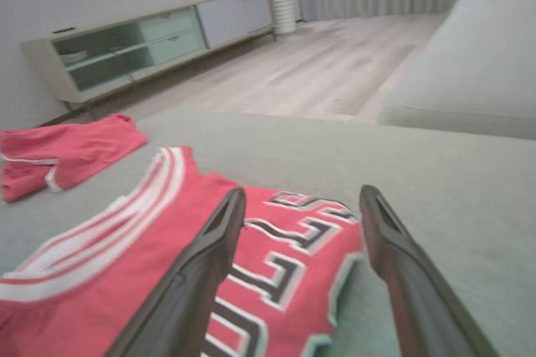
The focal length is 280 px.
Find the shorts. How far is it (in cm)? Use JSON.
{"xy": [56, 153], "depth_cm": 34.8}
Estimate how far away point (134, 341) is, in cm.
5.5
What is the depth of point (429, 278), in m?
0.067
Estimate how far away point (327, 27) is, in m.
3.158
